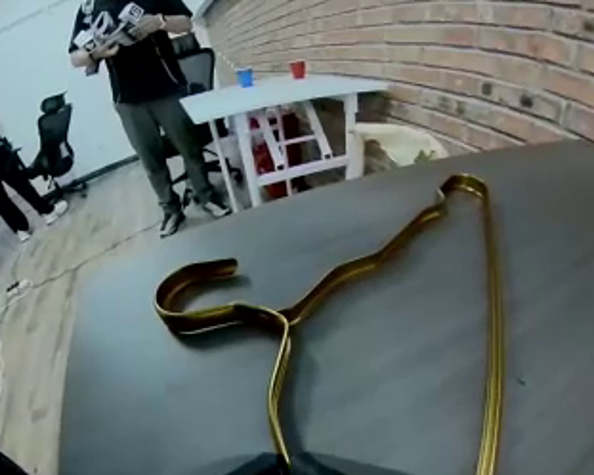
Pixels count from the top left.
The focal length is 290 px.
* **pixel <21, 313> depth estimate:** 1.3 meters
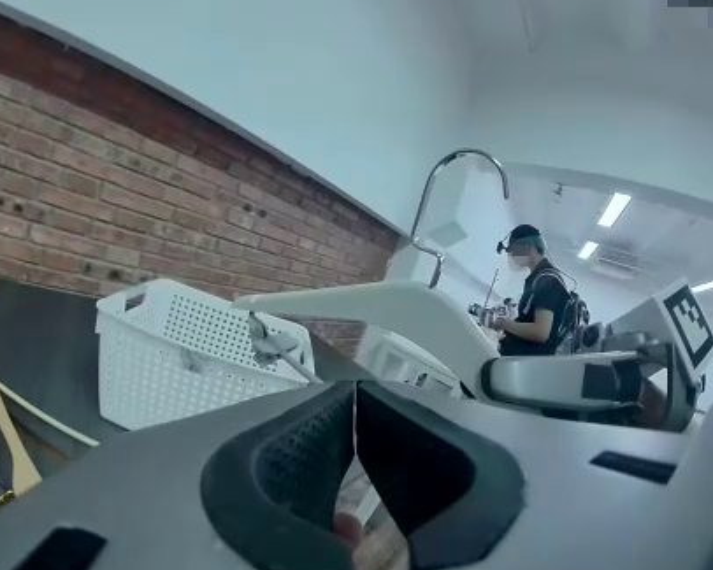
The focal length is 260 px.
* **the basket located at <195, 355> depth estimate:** 0.3 meters
